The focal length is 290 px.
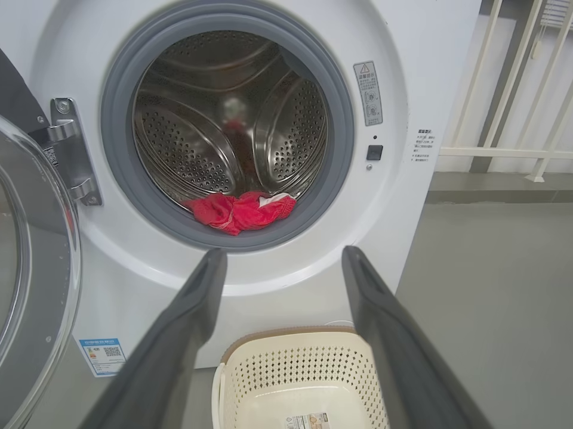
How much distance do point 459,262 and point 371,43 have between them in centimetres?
82.5

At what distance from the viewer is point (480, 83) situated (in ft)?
4.364

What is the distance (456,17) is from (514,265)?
88.8 cm

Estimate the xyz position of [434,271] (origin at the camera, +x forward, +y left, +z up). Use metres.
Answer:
(0.893, -0.451, -0.176)

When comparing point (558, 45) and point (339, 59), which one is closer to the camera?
point (339, 59)

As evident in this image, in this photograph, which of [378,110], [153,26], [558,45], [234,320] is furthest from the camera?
[558,45]

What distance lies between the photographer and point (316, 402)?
21.63 inches

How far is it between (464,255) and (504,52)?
101.1 centimetres

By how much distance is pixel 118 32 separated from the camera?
0.297m

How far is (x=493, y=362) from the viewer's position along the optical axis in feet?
2.074

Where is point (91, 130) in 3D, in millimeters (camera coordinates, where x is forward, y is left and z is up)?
(344, 236, 102)

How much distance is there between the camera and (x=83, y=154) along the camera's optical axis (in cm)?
35.2

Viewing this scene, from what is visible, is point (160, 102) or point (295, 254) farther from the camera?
point (160, 102)

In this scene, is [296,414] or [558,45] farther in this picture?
[558,45]

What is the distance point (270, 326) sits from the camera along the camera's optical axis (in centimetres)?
54.1

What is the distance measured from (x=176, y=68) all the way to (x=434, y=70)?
517 millimetres

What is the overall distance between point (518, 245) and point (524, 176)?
73.5 cm

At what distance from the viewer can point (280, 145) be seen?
0.726 metres

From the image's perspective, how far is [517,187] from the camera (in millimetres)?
1381

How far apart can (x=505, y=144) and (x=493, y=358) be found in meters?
1.280

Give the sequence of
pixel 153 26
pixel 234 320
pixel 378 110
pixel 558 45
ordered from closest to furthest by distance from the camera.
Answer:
pixel 153 26 → pixel 378 110 → pixel 234 320 → pixel 558 45

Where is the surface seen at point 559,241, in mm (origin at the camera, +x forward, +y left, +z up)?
(1042, -995, -100)

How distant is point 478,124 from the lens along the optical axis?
4.695 feet
